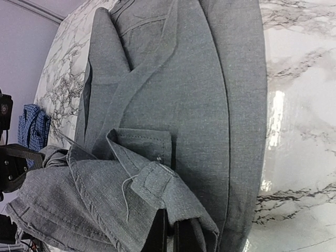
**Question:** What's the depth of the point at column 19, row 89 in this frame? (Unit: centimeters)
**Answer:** Around 52.4 centimeters

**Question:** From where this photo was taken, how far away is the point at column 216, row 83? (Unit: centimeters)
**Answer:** Around 14.3 centimeters

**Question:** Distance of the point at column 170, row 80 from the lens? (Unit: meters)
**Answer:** Around 0.170 meters

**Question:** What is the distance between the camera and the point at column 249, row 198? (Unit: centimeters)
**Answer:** Around 11.5 centimeters

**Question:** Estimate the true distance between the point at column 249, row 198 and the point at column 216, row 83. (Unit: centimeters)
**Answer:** Around 9.5 centimeters

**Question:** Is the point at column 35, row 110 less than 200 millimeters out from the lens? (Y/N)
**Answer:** N

